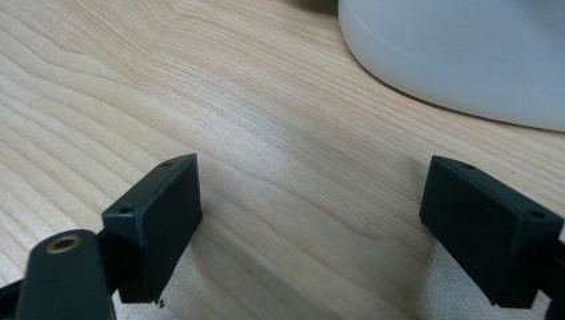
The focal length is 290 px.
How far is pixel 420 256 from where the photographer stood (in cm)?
9.5

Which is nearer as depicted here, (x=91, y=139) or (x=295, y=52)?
(x=91, y=139)

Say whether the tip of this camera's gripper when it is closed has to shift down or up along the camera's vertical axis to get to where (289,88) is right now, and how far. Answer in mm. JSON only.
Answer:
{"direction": "up", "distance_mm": 38}

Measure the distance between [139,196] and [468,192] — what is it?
3.08 inches

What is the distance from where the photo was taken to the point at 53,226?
10.0cm

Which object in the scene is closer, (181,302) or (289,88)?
(181,302)

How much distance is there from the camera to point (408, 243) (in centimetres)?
9.7

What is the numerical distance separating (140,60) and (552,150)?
180mm

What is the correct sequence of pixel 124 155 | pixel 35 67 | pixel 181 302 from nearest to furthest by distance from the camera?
pixel 181 302
pixel 124 155
pixel 35 67

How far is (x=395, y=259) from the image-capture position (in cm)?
9.4

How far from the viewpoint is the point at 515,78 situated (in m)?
0.107

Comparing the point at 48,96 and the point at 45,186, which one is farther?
the point at 48,96

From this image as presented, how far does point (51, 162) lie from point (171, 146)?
0.046 m

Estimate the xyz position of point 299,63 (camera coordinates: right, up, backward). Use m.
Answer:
(0.008, 0.045, -0.136)

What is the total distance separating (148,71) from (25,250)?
0.084 metres

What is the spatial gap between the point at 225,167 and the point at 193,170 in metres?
0.027

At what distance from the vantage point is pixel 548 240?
0.192 ft

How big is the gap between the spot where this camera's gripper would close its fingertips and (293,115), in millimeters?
27

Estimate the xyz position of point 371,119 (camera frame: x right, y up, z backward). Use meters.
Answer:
(0.037, 0.017, -0.120)

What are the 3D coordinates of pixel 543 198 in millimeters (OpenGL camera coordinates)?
(94, -14, -103)

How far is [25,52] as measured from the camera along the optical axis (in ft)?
0.461

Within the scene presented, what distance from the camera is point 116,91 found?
0.421 ft

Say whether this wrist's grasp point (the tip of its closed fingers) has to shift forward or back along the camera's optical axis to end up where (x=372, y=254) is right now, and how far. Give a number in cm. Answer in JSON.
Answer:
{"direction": "back", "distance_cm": 1.7}

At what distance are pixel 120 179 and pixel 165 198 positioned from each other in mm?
52

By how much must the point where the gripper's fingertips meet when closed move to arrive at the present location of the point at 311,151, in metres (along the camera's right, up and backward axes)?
(0.003, 0.010, -0.001)

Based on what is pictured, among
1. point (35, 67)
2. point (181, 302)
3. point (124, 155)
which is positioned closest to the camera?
point (181, 302)

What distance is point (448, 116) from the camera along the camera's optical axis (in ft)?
0.398
